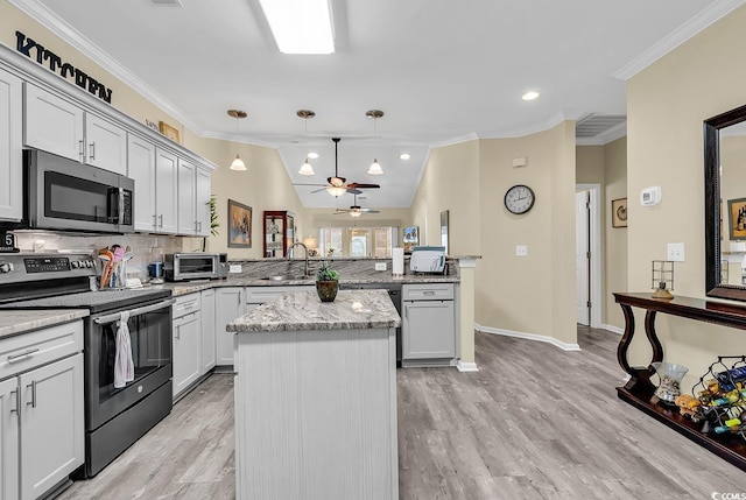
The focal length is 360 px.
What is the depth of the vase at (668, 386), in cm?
247.3
